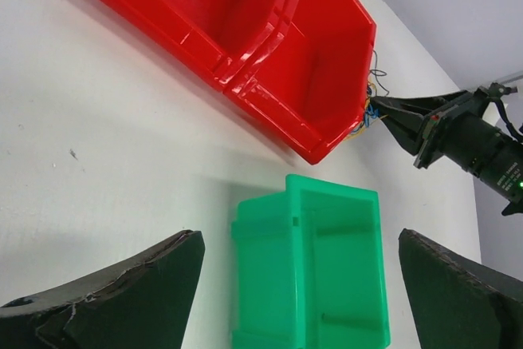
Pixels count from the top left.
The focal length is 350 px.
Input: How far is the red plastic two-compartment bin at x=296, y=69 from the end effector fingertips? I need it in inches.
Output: about 11.7 in
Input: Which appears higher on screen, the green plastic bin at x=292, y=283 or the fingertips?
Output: the fingertips
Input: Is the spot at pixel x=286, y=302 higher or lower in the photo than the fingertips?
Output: lower
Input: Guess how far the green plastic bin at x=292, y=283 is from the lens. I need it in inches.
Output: about 9.5 in
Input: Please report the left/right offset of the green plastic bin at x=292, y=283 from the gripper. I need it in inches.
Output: left 0.2 in
